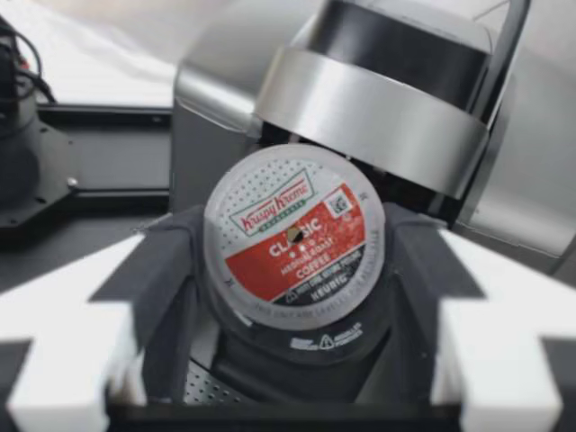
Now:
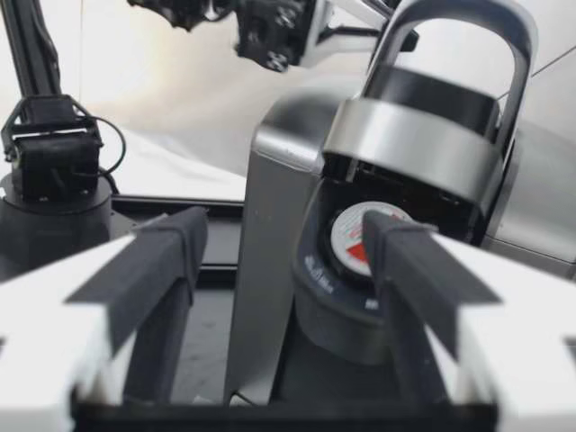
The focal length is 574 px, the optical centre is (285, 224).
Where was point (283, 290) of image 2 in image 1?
hidden
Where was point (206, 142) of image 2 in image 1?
[155, 32]
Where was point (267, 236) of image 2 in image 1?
[198, 198]
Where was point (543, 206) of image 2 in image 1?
[532, 181]
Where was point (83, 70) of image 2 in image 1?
out of view
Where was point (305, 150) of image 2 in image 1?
[238, 102]
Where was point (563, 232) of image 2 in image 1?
[553, 217]
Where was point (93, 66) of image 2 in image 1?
out of view
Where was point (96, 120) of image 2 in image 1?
[5, 20]
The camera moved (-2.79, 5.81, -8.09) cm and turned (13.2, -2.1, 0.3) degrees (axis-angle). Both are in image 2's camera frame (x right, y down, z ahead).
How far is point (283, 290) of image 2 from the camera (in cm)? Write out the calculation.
Same point in image 1: hidden, so can't triangulate
Depth by eye ≈ 45.0 cm
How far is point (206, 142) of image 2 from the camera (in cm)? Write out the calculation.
Same point in image 1: (155, 32)
Lens distortion: small
Corrected for the turn = (155, 32) rotated by (-13.2, 2.1, -0.3) degrees = (182, 172)
Parallax in y = 172 - 142 = 30 px
Pixels from centre = 172 - 224 = -52 px
Depth = (focal length * move down - pixels from centre * move ahead) / parallax = (574 * 5.81 - (-52) * (-8.09)) / 30 = (3334.94 - 420.68) / 30 = 2914.26 / 30 = 97.1 cm
